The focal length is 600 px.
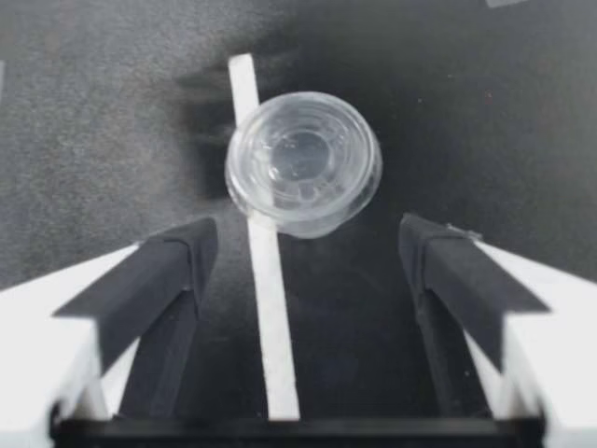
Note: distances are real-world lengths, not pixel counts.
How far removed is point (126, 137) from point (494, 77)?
0.14 metres

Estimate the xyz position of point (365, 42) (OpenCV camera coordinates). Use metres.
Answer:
(0.027, -0.074, 0.230)

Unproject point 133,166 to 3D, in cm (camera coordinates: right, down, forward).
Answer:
(-5.9, -2.4, 21.6)

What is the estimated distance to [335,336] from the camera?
0.604 feet

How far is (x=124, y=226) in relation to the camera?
0.20m

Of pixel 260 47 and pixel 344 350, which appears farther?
pixel 260 47

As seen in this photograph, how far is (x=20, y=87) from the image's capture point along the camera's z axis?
0.24 m

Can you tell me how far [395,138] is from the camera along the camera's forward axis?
211 millimetres

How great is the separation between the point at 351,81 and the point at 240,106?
0.140 ft

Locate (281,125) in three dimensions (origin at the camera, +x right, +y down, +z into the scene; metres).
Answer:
(-0.005, -0.034, 0.192)

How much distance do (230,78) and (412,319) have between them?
114 millimetres

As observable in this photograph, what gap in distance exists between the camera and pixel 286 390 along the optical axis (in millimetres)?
179

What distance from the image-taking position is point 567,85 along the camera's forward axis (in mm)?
214

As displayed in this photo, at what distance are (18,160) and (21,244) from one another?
0.117 ft

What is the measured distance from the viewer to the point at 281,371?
0.18 metres

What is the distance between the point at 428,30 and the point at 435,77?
2.2 cm

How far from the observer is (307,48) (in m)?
0.23

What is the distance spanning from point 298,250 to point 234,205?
0.092 ft

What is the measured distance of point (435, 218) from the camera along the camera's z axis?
19.7 cm
